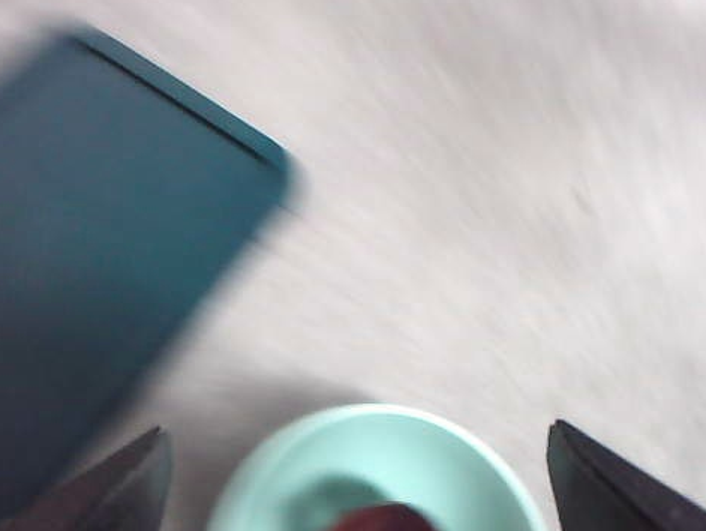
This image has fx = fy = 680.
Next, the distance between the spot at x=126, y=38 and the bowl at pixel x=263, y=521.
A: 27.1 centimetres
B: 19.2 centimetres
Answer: A: 27.1 centimetres
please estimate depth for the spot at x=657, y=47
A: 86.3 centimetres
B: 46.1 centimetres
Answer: B: 46.1 centimetres
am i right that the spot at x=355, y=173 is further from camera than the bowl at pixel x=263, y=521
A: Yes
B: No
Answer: A: Yes
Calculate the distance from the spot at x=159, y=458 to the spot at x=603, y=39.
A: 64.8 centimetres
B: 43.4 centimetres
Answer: B: 43.4 centimetres
